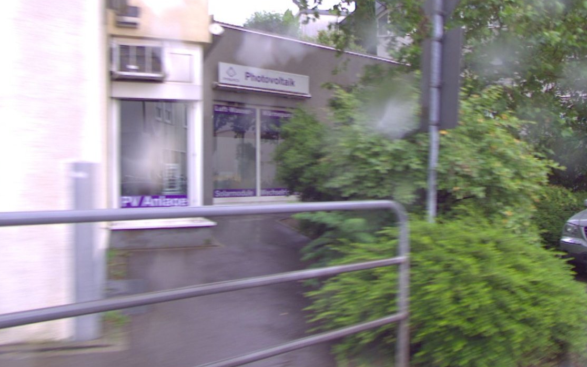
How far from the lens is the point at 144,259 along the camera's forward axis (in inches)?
264

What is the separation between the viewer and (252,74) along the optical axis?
44.7 ft

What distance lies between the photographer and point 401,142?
4807mm

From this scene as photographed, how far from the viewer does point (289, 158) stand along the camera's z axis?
7.14m

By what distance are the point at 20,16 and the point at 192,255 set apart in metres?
4.16

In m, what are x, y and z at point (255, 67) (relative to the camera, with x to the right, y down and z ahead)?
(-1.02, -2.97, 13.73)

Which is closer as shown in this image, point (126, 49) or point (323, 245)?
point (323, 245)

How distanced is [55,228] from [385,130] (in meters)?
3.04

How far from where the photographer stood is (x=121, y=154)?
7.63 metres

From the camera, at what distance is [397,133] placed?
16.9 ft

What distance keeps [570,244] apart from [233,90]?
8475mm

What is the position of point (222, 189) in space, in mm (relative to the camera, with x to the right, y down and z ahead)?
(-1851, 131, 13598)

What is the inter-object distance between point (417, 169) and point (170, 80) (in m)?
4.43

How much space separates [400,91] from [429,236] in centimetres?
186

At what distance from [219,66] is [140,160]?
599 cm

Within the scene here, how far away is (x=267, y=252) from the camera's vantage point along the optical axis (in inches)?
289

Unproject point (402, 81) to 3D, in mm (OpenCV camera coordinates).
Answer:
(1096, -994, 5316)

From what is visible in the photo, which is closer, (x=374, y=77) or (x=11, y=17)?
(x=11, y=17)

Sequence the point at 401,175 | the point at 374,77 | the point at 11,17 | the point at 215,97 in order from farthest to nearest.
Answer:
1. the point at 215,97
2. the point at 374,77
3. the point at 401,175
4. the point at 11,17

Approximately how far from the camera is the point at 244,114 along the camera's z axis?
14.1 meters

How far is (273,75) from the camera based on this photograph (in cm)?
1406

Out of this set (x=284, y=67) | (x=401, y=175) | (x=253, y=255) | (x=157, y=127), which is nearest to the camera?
(x=401, y=175)

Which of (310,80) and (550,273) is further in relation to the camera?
(310,80)
